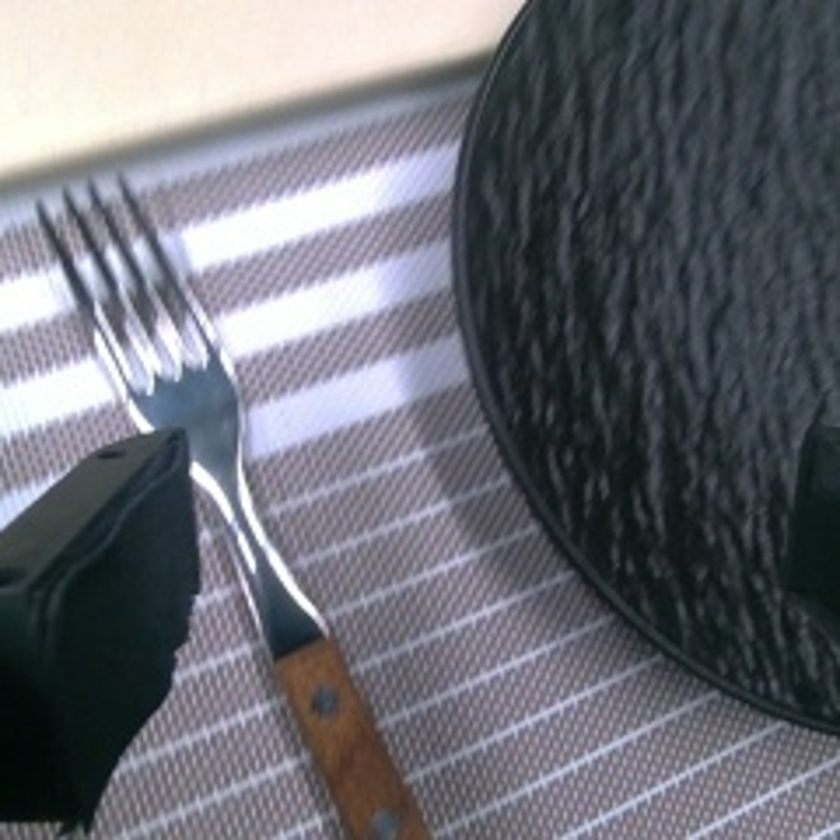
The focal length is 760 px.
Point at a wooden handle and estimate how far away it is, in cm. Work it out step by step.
Pixel: (316, 684)
Edges: (321, 765), (380, 735)
Size in the image = √((380 − 321)² + (765 − 735)²) = 66 px
Real size ≈ 1.3 cm
Depth = focal length × real size / size in the image = 760 × 1.3 / 66 = 15.0 cm
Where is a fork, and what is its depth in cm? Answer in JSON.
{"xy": [148, 323], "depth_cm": 16.9}
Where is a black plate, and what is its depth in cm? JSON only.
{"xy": [813, 208], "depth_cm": 18.8}
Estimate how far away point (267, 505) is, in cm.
16.7
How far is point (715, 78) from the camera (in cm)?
18.5
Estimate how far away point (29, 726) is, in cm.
6.6
